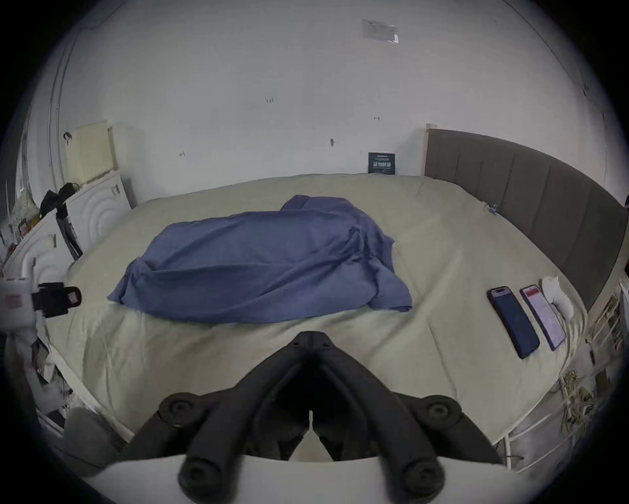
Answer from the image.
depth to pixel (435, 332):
211 mm
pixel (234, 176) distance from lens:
1041 mm
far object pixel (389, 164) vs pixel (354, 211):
pixel (389, 164)
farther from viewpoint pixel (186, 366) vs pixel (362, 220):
pixel (362, 220)
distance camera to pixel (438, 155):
772 mm
